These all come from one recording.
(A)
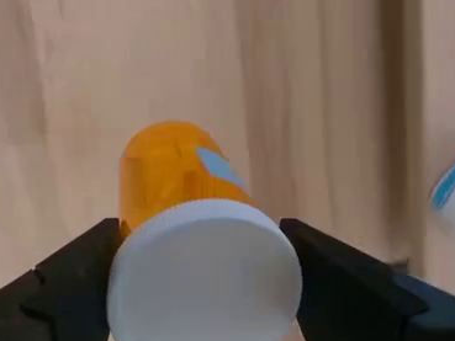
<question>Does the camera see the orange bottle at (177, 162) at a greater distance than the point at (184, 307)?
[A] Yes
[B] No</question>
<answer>A</answer>
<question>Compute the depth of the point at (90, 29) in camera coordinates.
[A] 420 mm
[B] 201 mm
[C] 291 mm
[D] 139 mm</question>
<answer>B</answer>
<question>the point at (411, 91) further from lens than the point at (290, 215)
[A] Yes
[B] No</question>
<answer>B</answer>
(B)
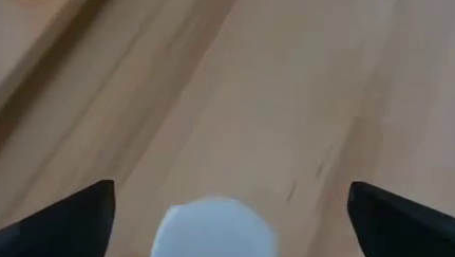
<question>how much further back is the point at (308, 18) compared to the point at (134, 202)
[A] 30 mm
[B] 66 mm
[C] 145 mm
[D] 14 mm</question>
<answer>B</answer>
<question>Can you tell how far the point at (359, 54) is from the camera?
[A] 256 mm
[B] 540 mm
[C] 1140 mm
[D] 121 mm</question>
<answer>A</answer>
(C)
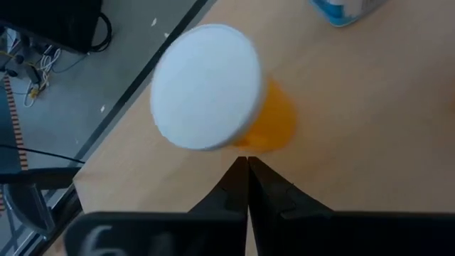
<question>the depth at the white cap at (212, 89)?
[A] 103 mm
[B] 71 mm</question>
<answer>B</answer>
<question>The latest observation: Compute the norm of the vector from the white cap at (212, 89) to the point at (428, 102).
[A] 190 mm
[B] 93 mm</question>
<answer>B</answer>
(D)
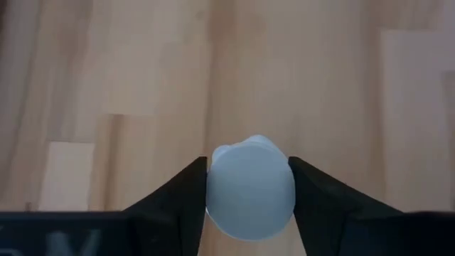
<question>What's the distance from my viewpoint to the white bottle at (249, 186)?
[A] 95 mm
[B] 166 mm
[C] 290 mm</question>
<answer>A</answer>
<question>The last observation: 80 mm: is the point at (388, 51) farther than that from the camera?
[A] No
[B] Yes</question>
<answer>B</answer>
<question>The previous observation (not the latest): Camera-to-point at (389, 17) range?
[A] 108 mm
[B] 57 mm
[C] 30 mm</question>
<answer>A</answer>
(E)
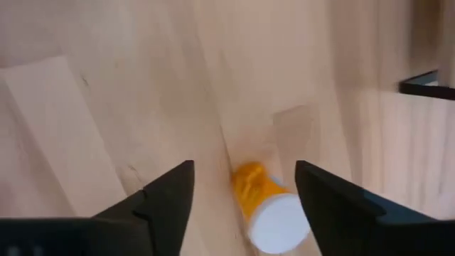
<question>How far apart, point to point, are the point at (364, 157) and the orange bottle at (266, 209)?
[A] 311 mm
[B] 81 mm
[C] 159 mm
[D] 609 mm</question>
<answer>C</answer>
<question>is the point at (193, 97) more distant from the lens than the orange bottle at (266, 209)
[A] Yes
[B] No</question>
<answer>A</answer>
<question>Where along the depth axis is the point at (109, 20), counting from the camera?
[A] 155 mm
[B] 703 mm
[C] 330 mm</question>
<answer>A</answer>
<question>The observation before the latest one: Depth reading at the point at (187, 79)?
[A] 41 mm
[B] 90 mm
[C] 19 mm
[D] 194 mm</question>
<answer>D</answer>
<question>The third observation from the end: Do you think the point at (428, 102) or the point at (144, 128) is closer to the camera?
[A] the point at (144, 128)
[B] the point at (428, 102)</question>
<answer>B</answer>
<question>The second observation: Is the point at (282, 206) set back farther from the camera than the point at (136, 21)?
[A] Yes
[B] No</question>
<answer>B</answer>
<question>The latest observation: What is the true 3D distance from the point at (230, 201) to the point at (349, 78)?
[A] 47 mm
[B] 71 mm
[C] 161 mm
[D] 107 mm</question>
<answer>C</answer>
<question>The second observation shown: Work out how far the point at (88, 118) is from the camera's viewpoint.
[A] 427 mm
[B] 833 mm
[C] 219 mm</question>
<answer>C</answer>
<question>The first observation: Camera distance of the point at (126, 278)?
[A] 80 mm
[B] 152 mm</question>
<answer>A</answer>
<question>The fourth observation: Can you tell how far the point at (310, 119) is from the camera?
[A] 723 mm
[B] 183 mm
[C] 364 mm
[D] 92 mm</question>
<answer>B</answer>
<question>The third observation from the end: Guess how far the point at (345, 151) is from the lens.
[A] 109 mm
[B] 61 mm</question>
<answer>A</answer>
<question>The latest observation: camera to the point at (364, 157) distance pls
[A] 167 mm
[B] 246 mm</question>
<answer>B</answer>
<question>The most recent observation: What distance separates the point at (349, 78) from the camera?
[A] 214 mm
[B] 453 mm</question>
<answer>A</answer>
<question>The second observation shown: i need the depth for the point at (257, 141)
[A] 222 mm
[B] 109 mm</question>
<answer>A</answer>
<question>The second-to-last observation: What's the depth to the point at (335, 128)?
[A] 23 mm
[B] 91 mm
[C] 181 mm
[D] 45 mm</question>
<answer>C</answer>
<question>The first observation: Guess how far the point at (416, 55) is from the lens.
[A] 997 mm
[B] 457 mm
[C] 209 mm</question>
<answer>C</answer>
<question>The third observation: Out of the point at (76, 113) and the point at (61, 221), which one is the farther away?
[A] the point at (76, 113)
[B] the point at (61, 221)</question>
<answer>A</answer>
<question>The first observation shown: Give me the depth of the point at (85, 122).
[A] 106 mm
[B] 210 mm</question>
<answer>B</answer>
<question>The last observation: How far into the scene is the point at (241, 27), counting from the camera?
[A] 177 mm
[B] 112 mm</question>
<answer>A</answer>
